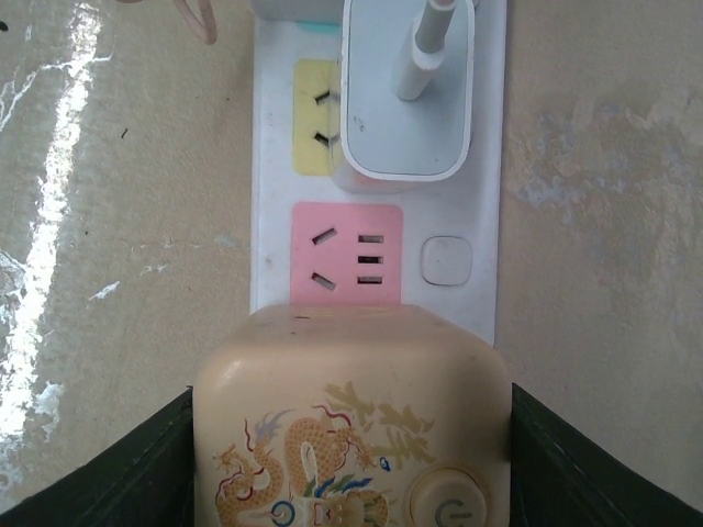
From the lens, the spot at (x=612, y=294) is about 0.192 m away.
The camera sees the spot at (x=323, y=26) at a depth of 0.167 m.
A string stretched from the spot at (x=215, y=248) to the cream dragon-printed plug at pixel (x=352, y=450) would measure 0.105 m.
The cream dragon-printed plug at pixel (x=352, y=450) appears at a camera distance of 0.075 m.
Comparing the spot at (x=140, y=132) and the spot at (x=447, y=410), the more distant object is the spot at (x=140, y=132).
